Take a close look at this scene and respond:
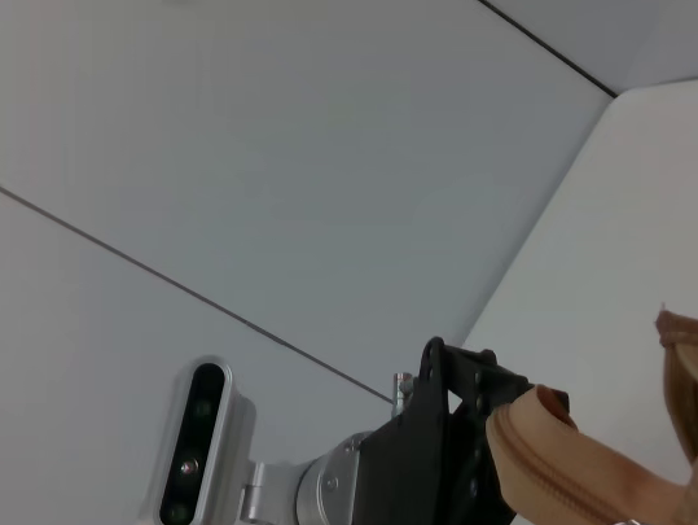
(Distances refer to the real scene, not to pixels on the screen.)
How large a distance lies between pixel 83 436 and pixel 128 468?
0.181 ft

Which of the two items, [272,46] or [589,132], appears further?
[589,132]

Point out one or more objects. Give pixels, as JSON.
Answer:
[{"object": "tan strip", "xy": [574, 463]}]

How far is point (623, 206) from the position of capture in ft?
2.290

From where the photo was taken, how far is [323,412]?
816mm

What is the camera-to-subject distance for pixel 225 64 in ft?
2.412

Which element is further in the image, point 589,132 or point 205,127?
point 589,132

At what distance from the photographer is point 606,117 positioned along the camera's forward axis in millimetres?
813

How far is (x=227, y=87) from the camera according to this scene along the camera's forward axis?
2.424 ft

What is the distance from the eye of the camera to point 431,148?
0.798 metres

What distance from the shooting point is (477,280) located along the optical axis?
831 mm

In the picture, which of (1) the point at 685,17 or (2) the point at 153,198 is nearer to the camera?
(1) the point at 685,17

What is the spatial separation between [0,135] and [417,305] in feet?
1.414

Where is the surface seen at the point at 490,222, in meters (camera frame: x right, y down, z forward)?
(0.148, -0.042, 0.825)

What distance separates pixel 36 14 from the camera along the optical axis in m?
0.690

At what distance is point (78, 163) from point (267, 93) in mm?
187

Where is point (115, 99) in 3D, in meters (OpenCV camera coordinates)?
(-0.213, -0.150, 0.716)

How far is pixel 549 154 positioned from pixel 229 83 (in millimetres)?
340
